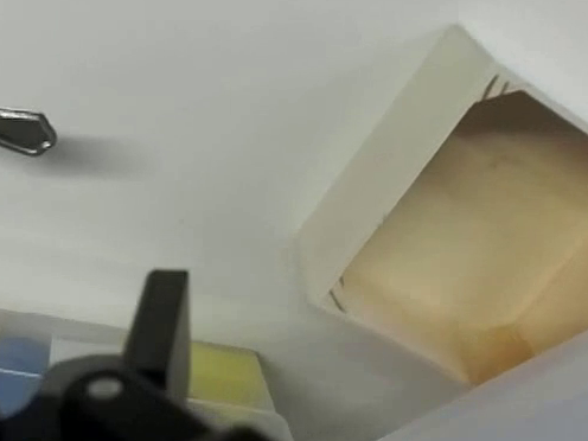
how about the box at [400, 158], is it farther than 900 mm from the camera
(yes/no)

no

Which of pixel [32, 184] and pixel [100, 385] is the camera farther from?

pixel [32, 184]

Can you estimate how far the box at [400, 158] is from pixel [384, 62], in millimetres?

~47 mm

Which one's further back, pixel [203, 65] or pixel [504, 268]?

pixel [504, 268]

